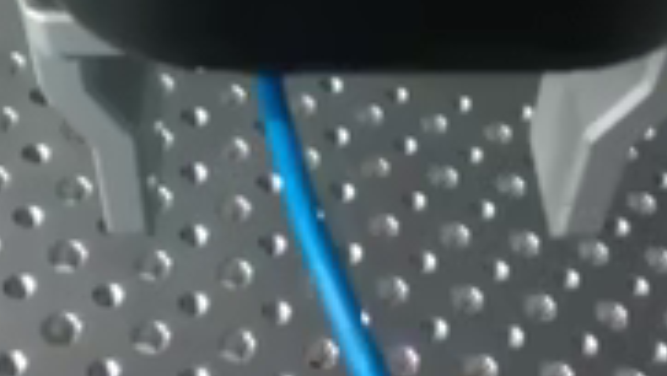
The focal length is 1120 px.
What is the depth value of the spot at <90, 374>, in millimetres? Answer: 245 mm
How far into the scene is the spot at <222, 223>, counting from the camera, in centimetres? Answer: 27.7 cm
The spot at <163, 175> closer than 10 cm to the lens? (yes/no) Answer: no
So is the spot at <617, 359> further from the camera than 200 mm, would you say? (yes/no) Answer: yes
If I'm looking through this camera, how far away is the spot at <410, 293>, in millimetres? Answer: 281 mm
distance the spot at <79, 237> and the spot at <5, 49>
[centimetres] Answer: 6.4 cm
